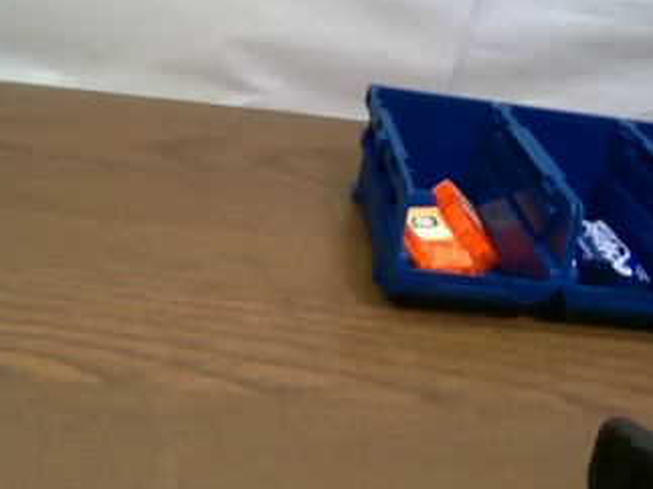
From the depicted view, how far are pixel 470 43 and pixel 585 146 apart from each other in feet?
0.472

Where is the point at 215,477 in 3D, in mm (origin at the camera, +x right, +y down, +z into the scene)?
(-49, 101, 285)

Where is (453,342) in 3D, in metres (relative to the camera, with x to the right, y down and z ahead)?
(0.072, 0.056, 0.389)

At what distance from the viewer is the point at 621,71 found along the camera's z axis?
628 mm

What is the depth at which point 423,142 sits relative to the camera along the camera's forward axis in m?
0.495

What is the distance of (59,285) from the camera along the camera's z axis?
1.189 ft

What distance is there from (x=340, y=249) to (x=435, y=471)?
174 millimetres

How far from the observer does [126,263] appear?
1.284ft

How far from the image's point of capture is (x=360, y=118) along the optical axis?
24.48 inches

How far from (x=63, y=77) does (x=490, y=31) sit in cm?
38.5

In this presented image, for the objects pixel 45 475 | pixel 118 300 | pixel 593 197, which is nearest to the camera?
pixel 45 475

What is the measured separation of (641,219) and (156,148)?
35.9 centimetres

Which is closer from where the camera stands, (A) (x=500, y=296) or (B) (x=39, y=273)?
(B) (x=39, y=273)

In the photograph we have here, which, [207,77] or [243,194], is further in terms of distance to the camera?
[207,77]

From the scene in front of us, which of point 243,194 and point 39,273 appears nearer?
point 39,273

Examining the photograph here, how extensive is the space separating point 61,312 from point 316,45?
34.3 cm

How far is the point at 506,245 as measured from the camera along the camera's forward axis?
0.426 meters

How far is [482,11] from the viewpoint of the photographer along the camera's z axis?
577 mm

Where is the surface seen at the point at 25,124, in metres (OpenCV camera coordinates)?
(-0.245, -0.098, 0.507)

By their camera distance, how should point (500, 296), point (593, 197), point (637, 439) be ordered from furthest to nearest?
point (593, 197)
point (500, 296)
point (637, 439)

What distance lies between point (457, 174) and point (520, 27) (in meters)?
0.176

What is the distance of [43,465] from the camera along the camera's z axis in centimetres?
27.1

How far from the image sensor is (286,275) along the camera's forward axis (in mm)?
412
